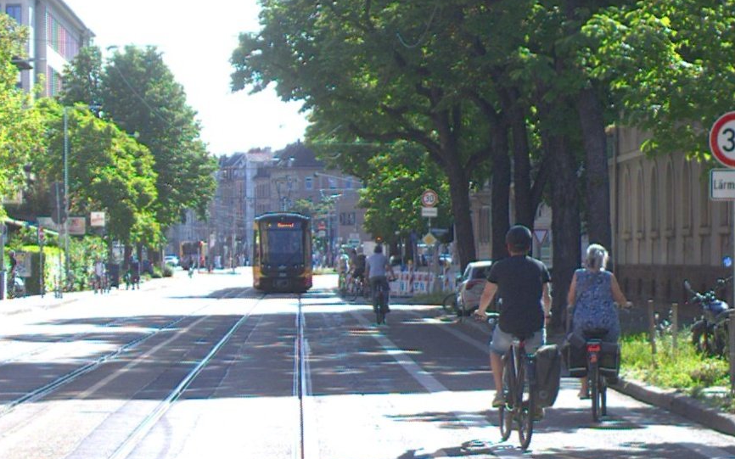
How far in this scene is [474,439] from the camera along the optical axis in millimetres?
23296

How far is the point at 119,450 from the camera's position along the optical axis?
21791 mm

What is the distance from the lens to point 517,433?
24501mm

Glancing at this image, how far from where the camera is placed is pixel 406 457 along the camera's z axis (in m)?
20.9

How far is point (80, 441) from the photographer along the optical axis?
22790 mm

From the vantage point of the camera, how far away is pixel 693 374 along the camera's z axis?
32.6 meters
